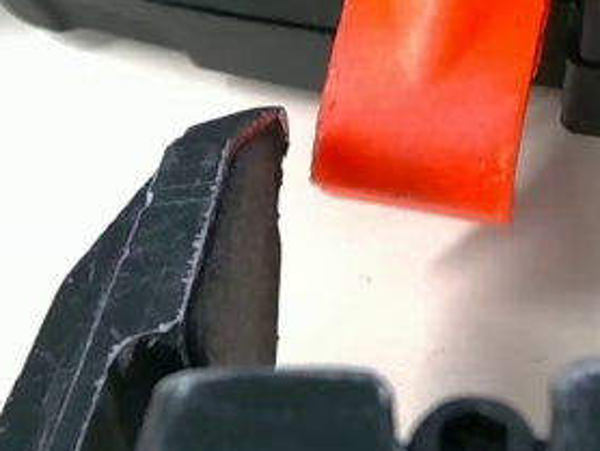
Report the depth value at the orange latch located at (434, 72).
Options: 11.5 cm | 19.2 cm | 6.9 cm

11.5 cm

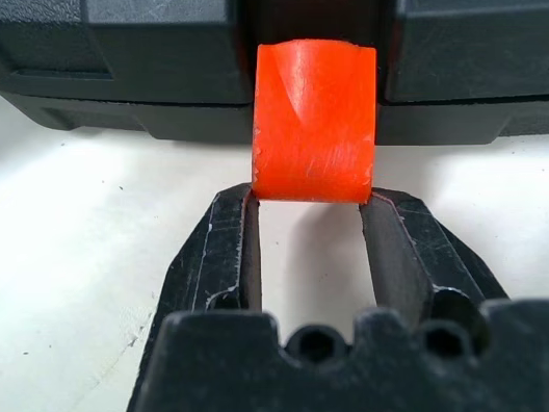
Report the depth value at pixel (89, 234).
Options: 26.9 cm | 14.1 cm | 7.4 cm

14.1 cm

